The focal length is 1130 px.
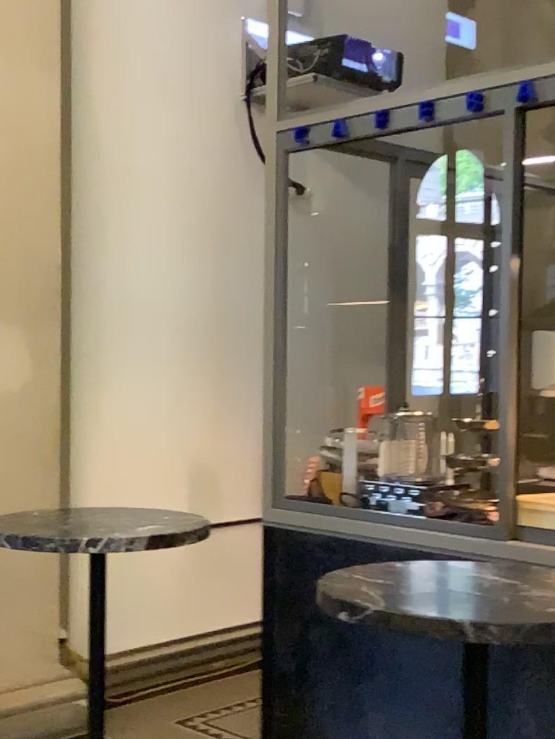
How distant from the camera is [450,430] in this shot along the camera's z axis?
445 cm

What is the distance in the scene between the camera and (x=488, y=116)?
3.80 meters

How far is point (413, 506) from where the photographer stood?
421 cm

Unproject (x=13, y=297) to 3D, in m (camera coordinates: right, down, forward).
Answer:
(-1.08, -0.29, 4.62)

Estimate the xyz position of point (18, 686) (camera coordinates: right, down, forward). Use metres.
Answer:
(-1.06, 1.30, 4.58)

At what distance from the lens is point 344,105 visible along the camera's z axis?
166 inches

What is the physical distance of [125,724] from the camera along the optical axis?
4.74 m

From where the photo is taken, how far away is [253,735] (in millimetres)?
4636

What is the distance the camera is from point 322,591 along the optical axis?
7.51ft

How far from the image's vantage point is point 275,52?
4.46 m

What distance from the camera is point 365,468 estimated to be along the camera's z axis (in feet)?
14.9
